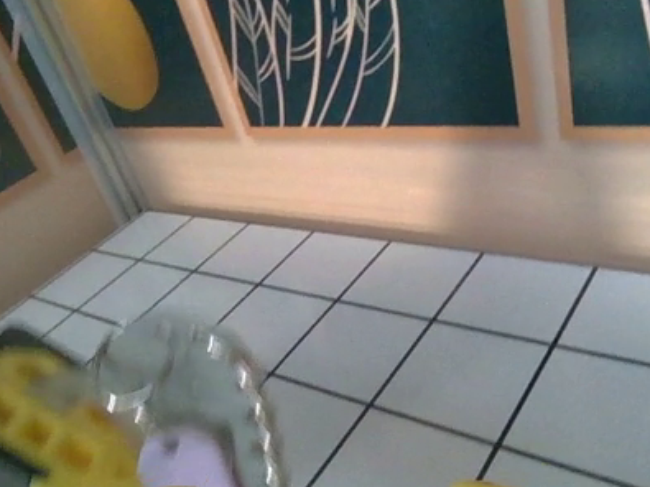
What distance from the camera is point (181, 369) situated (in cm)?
16.5

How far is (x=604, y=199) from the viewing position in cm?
52.8

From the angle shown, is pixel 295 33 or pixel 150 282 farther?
pixel 150 282

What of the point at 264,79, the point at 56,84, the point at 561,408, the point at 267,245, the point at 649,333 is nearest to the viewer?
the point at 561,408

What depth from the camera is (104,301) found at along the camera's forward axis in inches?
28.22

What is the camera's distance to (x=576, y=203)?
0.54 meters

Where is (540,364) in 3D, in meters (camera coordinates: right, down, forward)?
(0.154, 0.087, 0.463)

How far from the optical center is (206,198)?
33.24 inches

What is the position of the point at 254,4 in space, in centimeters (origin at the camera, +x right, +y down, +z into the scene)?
(-6.7, -22.6, 62.5)

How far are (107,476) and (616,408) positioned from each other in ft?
1.14

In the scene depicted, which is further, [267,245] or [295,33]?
[267,245]

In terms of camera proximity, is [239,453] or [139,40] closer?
[239,453]

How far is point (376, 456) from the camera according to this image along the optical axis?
43.3 cm

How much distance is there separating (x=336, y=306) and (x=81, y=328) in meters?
0.29

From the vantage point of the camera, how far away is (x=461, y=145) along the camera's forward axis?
579 mm

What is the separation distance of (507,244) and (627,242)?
0.348 feet

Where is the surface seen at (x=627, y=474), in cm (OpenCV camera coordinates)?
(17.5, 13.4, 37.1)

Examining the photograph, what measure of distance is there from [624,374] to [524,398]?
0.07 m

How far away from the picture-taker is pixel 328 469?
434mm

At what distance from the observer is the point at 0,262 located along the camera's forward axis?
805mm

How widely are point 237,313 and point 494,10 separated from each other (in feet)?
1.13

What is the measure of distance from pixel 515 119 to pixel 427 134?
0.281ft

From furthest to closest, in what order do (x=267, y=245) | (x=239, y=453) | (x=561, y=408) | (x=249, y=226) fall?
(x=249, y=226), (x=267, y=245), (x=561, y=408), (x=239, y=453)
